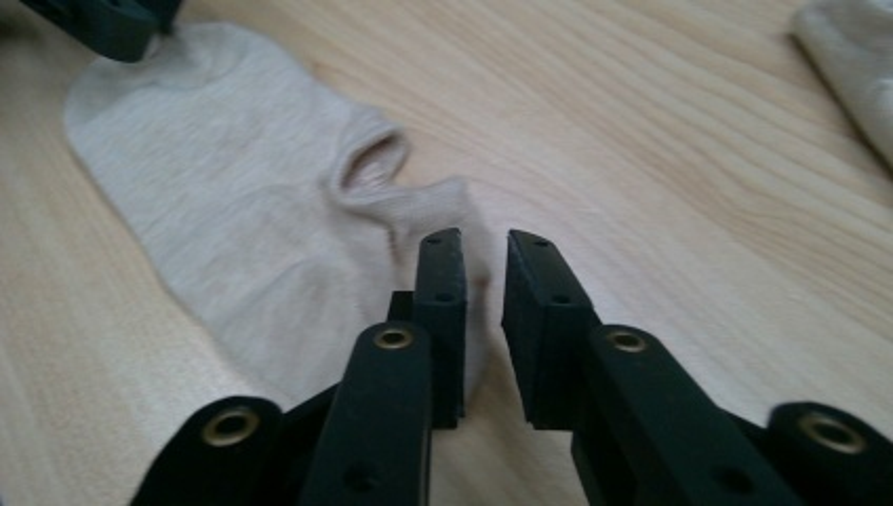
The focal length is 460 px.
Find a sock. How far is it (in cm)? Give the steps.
Position in the image: (243, 163)
Opposite edges: (154, 264), (377, 113)
Span in pixels = √((377 − 154)² + (264 − 113)²) = 269 px
Actual span ≈ 8.1 cm
Distance = focal length × actual span / span in pixels = 460 × 8.1 / 269 = 13.9 cm
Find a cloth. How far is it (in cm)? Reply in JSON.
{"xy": [841, 26], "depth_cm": 14.7}
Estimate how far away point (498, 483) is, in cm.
10.2
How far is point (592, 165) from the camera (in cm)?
14.4
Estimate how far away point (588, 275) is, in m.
0.126
